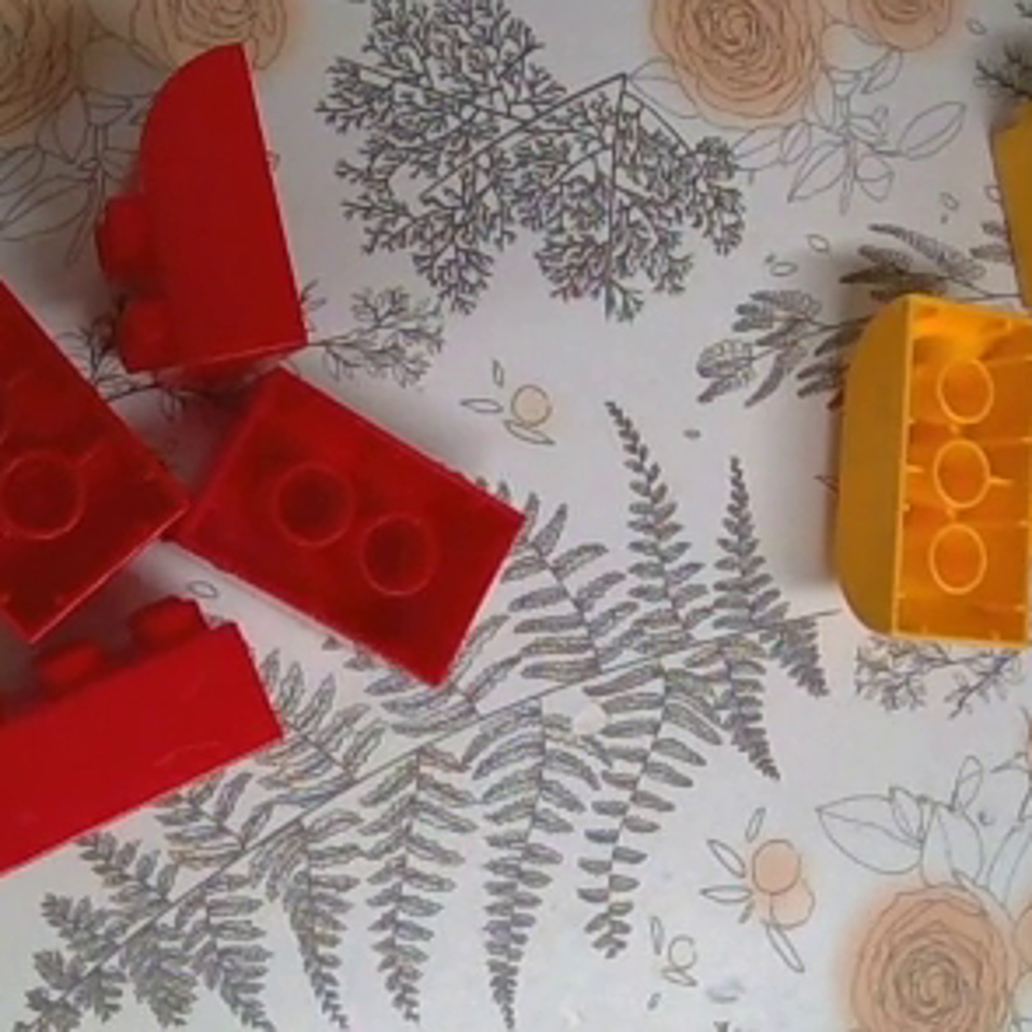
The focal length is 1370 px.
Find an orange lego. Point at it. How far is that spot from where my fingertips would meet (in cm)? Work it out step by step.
Where the fingertips would meet: pixel (457, 917), depth ≈ 9.4 cm
Orange lego: pixel (946, 379), depth ≈ 25.8 cm
Ahead = object depth − fingertip depth = 25.8 − 9.4 = 16.4 cm
Right of the fingertips ≈ 9.6 cm
Down from the fingertips ≈ -4.2 cm
Distance = √(ahead² + right² + down²) = √(16.4² + 9.6² + (-4.2)²) = 19.5 cm
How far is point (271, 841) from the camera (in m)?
0.229
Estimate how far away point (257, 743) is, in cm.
19.9
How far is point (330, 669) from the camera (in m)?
0.235
